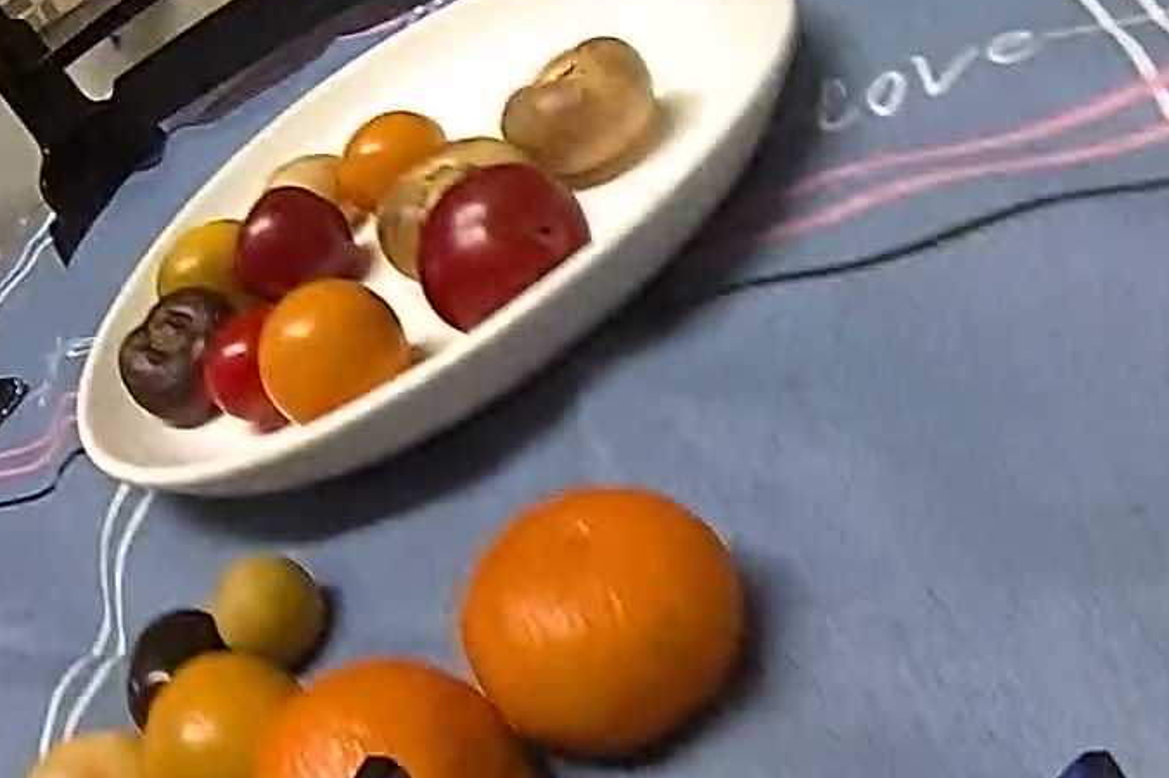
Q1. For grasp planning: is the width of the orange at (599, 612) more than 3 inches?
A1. No.

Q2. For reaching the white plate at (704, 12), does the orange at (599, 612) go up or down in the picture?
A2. up

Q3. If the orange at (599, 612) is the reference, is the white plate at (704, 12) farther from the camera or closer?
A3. farther

